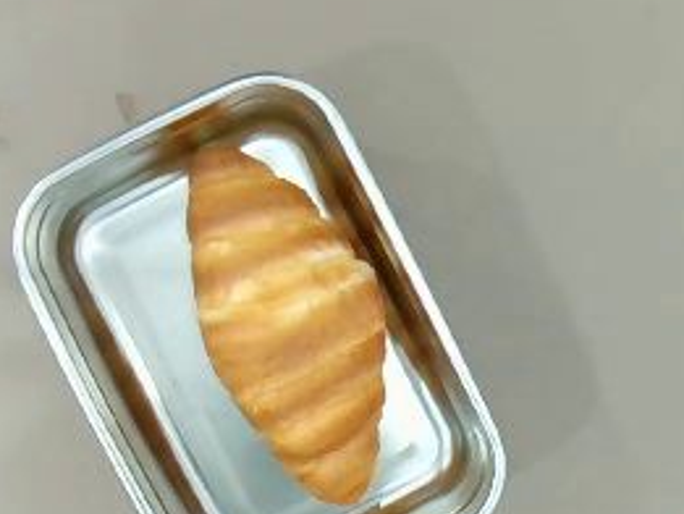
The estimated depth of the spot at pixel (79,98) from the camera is 37.9 centimeters.
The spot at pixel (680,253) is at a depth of 39.3 centimeters.
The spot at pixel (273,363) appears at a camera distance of 34.1 centimeters.
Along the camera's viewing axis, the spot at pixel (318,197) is 37.8 centimeters out.
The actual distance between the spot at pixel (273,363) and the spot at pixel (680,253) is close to 18.3 centimeters.
